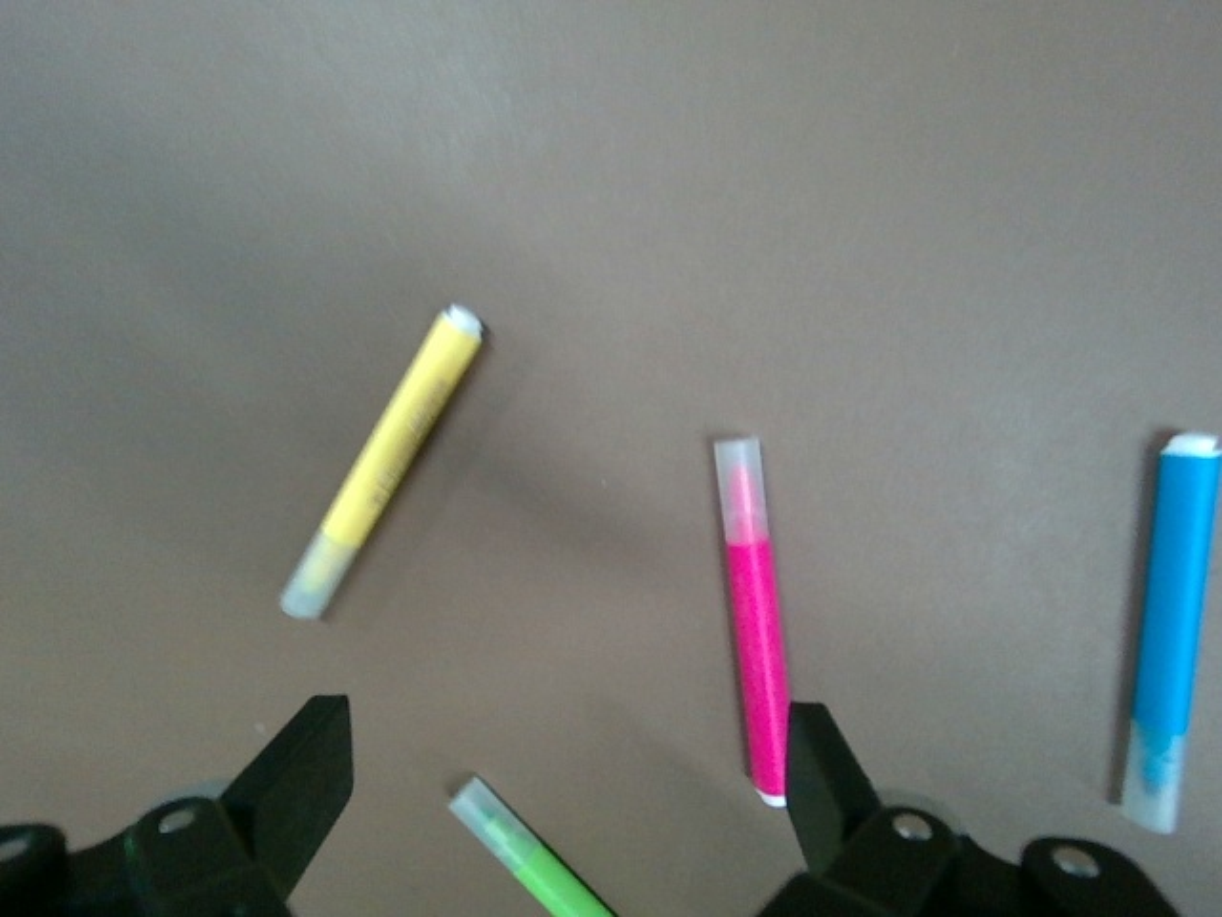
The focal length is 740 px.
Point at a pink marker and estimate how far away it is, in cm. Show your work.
Location: (739, 469)
Endpoints: (736, 440), (778, 807)
Size in pixels = √((778 - 736)² + (807 - 440)²) = 369 px
Real size ≈ 13.4 cm
Distance = focal length × real size / size in pixels = 740 × 13.4 / 369 = 26.9 cm
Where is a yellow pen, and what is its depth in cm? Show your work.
Location: (455, 335)
Endpoints: (296, 616), (469, 312)
Size in pixels = √((469 - 296)² + (616 - 312)²) = 350 px
Real size ≈ 13.4 cm
Distance = focal length × real size / size in pixels = 740 × 13.4 / 350 = 28.3 cm
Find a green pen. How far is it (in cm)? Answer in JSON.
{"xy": [537, 868], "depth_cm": 27.9}
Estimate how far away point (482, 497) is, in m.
0.275
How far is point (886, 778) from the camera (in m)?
0.266
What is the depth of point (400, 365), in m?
0.274
